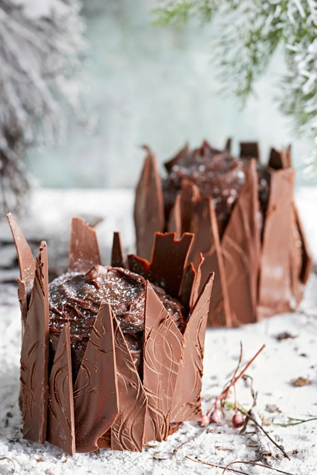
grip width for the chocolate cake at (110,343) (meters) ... 0.080
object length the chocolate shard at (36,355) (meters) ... 0.088
